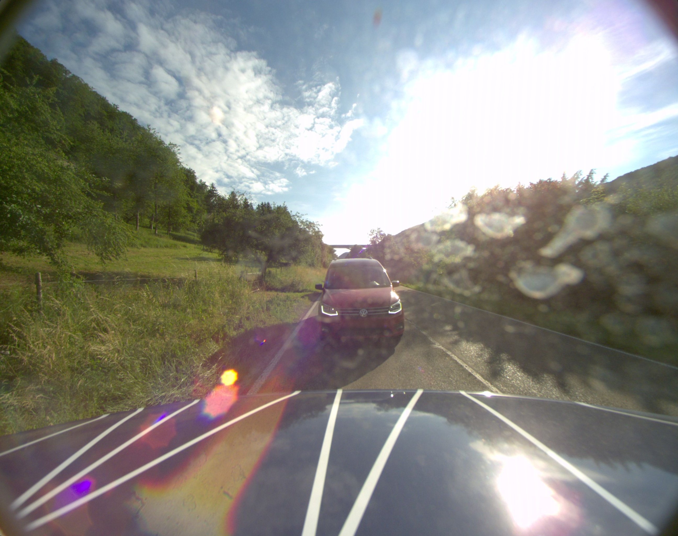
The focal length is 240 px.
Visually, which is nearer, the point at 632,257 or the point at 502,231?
the point at 632,257

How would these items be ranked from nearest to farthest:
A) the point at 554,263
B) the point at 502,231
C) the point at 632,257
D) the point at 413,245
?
the point at 632,257, the point at 554,263, the point at 502,231, the point at 413,245

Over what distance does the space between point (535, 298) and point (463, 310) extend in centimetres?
640

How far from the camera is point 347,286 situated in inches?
249

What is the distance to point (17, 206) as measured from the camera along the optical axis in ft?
18.0

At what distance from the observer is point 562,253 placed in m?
9.48

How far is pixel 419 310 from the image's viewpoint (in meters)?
8.76

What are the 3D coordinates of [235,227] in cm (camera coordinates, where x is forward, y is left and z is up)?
(1818, 801, 331)

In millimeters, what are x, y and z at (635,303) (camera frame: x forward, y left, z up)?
(7884, -9769, -1077)

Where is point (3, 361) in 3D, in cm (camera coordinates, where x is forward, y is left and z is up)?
(297, 420, -113)

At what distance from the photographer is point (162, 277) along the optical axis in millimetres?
17056

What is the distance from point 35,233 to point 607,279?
17200 mm

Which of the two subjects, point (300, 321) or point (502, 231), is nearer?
point (300, 321)

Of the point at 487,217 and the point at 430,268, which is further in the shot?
the point at 430,268

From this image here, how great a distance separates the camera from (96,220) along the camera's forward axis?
23.8 ft

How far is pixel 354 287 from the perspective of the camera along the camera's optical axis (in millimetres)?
7245

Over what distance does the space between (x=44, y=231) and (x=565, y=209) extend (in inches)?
820

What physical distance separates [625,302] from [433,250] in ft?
65.4

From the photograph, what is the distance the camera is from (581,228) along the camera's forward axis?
864 centimetres

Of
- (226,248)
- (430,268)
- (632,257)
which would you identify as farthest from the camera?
(430,268)

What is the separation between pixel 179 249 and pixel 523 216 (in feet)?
133

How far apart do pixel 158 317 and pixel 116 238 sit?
3.19m

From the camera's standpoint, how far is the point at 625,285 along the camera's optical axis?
25.6 feet
